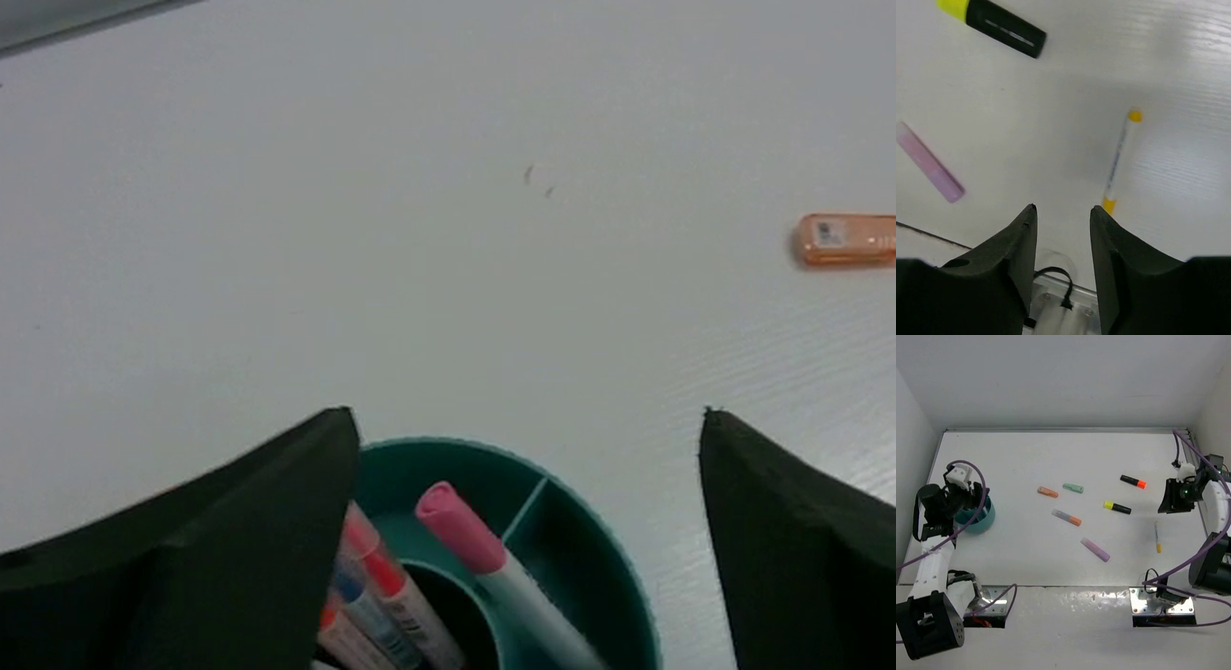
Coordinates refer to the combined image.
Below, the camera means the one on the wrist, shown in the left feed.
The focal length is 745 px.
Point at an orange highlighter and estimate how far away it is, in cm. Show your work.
Pixel: (881, 239)
Opposite edges: (881, 214), (881, 267)
Apparent size = 267 − 214 = 53 px
Physical size ≈ 2.7 cm
Distance from the camera = focal length × physical size ÷ apparent size = 745 × 2.7 ÷ 53 = 38.0 cm
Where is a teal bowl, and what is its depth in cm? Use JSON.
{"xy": [646, 641], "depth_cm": 22.0}
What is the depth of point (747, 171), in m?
0.402
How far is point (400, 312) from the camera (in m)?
0.372
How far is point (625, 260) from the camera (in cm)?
38.0
